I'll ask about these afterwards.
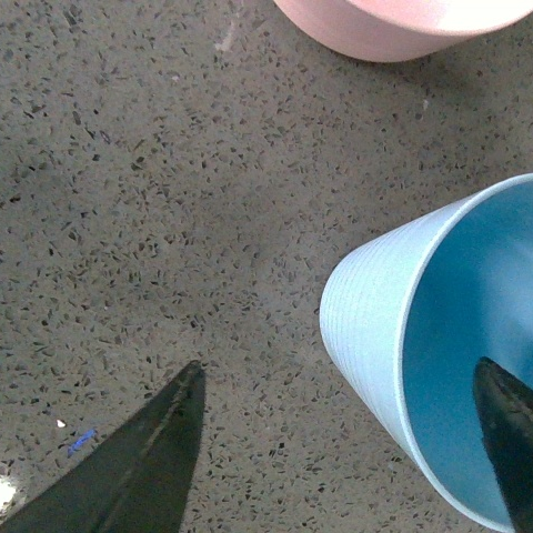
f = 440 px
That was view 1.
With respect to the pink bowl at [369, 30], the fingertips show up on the left side of the frame.
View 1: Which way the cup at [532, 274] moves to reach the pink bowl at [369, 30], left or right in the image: left.
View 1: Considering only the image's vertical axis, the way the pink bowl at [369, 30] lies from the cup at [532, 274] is up.
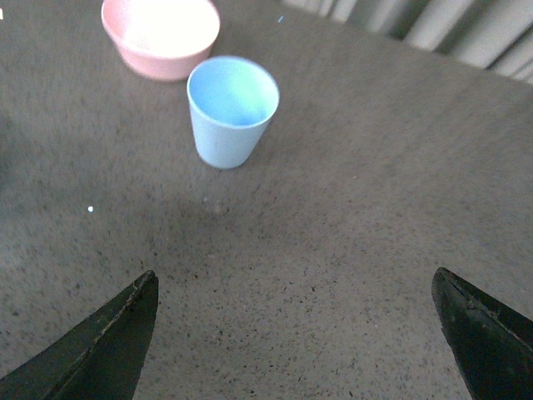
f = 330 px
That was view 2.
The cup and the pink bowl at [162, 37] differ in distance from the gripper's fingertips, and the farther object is the pink bowl.
